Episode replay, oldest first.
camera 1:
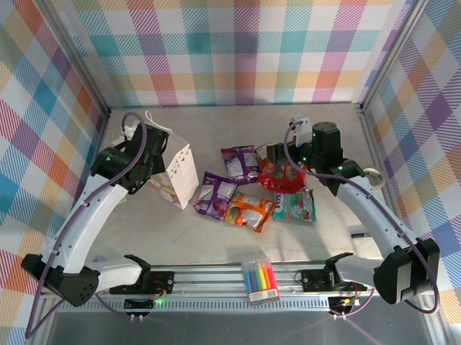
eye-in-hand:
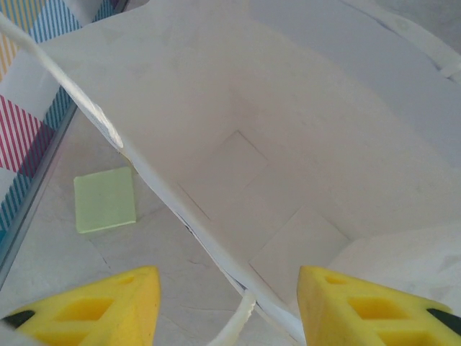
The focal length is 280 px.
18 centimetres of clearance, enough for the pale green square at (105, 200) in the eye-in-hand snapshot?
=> Yes.
